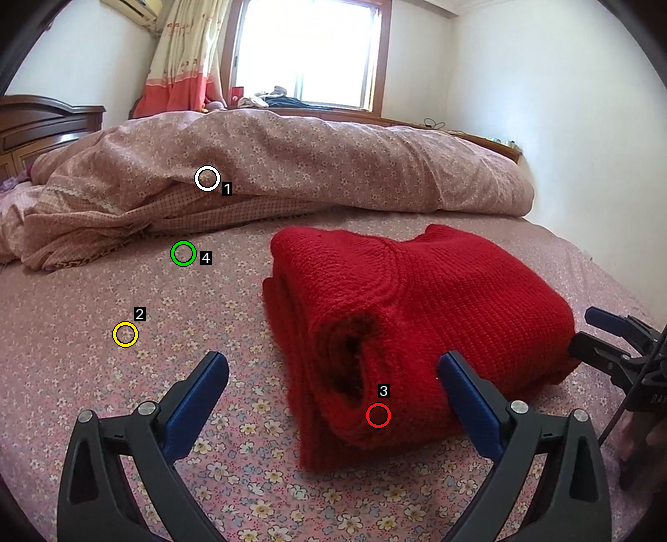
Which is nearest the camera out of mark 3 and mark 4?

mark 3

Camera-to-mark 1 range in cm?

29.0

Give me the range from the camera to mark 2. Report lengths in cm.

17.2

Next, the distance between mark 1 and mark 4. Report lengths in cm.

10.3

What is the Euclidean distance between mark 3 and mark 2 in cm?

22.4

